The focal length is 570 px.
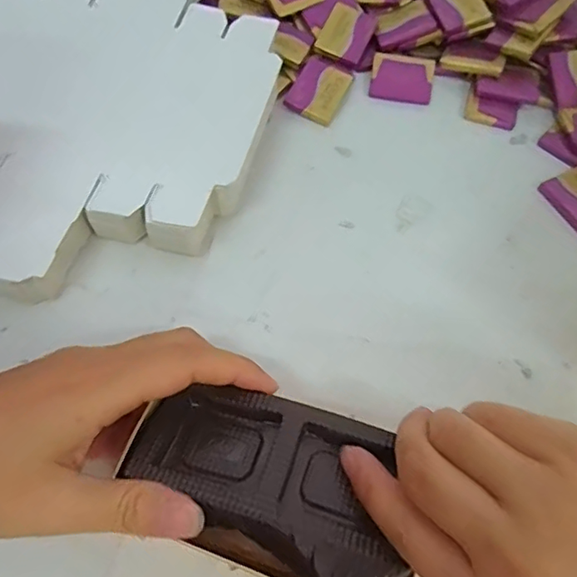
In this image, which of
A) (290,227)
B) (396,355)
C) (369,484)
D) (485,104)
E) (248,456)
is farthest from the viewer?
(485,104)

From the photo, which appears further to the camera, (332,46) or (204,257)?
(332,46)

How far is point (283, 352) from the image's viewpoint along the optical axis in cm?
28.0

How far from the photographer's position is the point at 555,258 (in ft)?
1.019

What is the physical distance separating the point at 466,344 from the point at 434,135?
0.141m

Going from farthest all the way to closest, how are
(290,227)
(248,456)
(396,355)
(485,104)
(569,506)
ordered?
1. (485,104)
2. (290,227)
3. (396,355)
4. (248,456)
5. (569,506)

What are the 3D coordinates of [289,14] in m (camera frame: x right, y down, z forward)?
(0.001, -0.185, 0.383)

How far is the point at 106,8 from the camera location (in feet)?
1.143

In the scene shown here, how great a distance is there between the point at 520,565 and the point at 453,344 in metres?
0.144

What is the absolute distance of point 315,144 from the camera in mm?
346

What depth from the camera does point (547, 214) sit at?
0.326 meters

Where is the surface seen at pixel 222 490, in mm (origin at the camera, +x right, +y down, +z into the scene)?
(-24, 74, 208)

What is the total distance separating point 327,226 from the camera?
0.317m

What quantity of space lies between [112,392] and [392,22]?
315mm

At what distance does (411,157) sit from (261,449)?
209 mm

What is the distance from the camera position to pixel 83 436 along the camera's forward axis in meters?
0.201

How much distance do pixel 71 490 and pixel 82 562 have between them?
58 millimetres

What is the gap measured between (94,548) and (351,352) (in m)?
0.143

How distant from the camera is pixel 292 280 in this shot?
0.299 m

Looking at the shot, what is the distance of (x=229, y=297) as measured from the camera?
0.292 metres

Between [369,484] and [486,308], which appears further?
[486,308]

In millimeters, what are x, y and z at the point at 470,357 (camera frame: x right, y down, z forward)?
(91, 34, 284)

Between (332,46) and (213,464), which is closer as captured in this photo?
(213,464)
